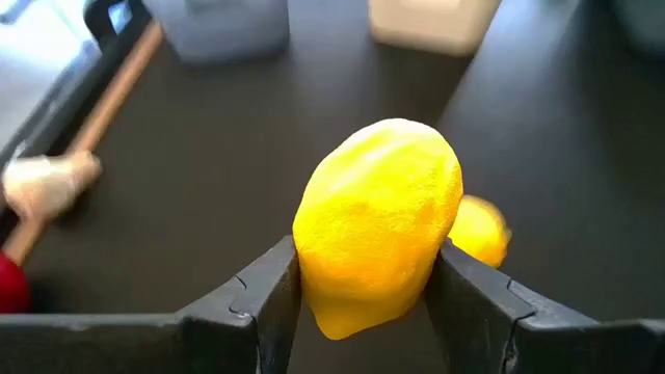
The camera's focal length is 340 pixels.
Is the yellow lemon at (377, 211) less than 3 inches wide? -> yes
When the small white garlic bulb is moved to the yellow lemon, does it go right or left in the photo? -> right
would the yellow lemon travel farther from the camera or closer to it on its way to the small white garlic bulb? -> farther
